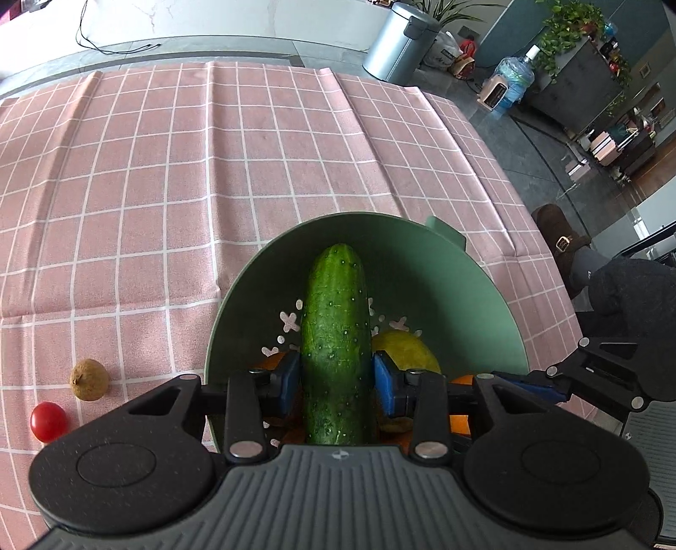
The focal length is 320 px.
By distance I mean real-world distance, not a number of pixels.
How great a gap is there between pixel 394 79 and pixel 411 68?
0.102m

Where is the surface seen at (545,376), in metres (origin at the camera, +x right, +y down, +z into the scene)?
(0.121, 0.055, 0.150)

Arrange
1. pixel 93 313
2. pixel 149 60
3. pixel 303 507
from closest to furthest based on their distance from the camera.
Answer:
pixel 303 507 < pixel 93 313 < pixel 149 60

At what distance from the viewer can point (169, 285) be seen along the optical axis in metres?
0.200

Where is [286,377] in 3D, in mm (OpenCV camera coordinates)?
(-19, 34, 109)

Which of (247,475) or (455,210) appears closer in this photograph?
(247,475)

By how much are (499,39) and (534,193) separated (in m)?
1.380

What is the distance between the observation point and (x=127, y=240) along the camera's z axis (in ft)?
0.659

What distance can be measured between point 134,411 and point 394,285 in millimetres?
193

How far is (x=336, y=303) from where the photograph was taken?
0.151m

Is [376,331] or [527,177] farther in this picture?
[527,177]

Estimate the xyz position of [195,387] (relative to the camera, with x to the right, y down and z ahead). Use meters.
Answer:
(-0.044, 0.032, 0.085)

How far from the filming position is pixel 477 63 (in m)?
1.795

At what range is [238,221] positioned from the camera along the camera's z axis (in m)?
0.242

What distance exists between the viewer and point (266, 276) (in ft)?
0.526

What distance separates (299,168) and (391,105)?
0.222m

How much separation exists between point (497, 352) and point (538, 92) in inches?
104.89

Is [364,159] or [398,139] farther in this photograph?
[398,139]

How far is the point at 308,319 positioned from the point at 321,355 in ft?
0.069

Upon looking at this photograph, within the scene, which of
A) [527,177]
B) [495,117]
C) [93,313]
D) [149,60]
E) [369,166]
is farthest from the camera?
[495,117]

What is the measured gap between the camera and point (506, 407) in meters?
0.079

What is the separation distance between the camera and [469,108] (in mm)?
1531

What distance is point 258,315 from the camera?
0.555ft
